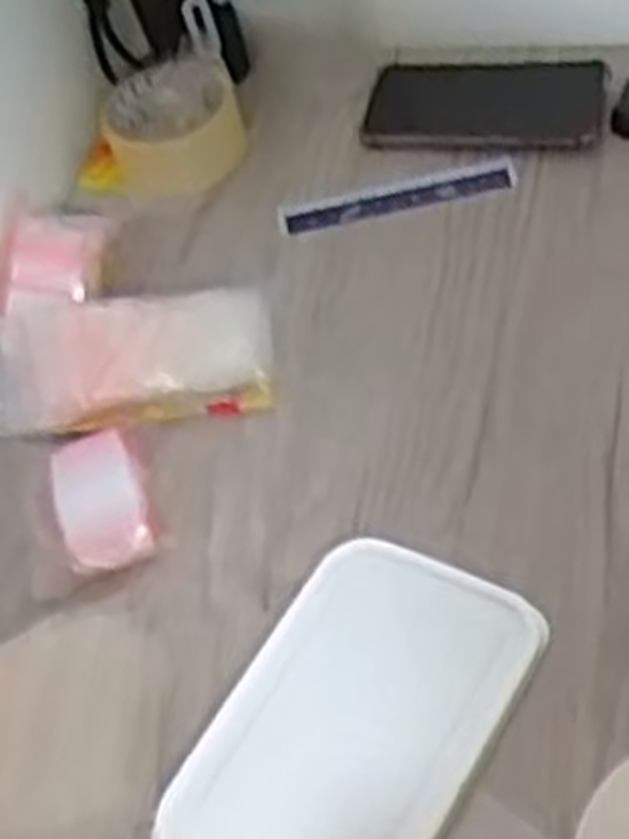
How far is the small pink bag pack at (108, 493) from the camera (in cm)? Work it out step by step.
Opposite edges: (82, 437), (117, 571)
Real span ~ 7.5 cm
Span in pixels = sqrt((117 - 82)**2 + (571 - 437)**2) = 138 px
Focal length ~ 1420 px
Depth = focal length * real span / span in pixels = 1420 * 7.5 / 138 = 77.2 cm
